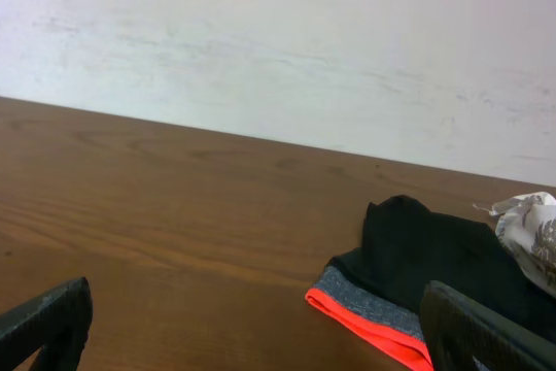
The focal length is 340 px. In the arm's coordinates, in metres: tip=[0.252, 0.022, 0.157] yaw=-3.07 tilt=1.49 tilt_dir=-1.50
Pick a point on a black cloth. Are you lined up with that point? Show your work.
Black cloth: pixel (424, 246)
Where the gripper would land if lowered vertically: below the picture
Error right in the picture ≈ 0.193 m
Error up in the picture ≈ 0.217 m
Picture right, in the arm's axes = (cos(yaw), sin(yaw)) = (cos(-3.07), sin(-3.07)) = (-0.997, -0.072)
Picture up, in the arm's axes = (-sin(yaw), cos(yaw)) = (0.072, -0.997)
Move = error right × picture right + error up × picture up = 0.193 × (-0.997, -0.072) + 0.217 × (0.072, -0.997) = (-0.177, -0.230) m
Goal = tip + move = (0.252, 0.022) + (-0.177, -0.230) = (0.075, -0.208) m
Distance to move = √((-0.177)² + (-0.230)²) = 0.290 m
Lined up (within 0.02 m)? 0.290 ≥ 0.02, so no
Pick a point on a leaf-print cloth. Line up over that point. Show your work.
Leaf-print cloth: pixel (541, 226)
Where the gripper would land if lowered vertically: below the picture
Error right in the picture ≈ 0.276 m
Error up in the picture ≈ 0.191 m
Picture right, in the arm's axes = (cos(yaw), sin(yaw)) = (cos(-3.07), sin(-3.07)) = (-0.997, -0.072)
Picture up, in the arm's axes = (-sin(yaw), cos(yaw)) = (0.072, -0.997)
Move = error right × picture right + error up × picture up = 0.276 × (-0.997, -0.072) + 0.191 × (0.072, -0.997) = (-0.261, -0.210) m
Goal = tip + move = (0.252, 0.022) + (-0.261, -0.210) = (-0.009, -0.188) m
Distance to move = √((-0.261)² + (-0.210)²) = 0.335 m
Already lined up (within 0.02 m)? 0.335 ≥ 0.02, so no
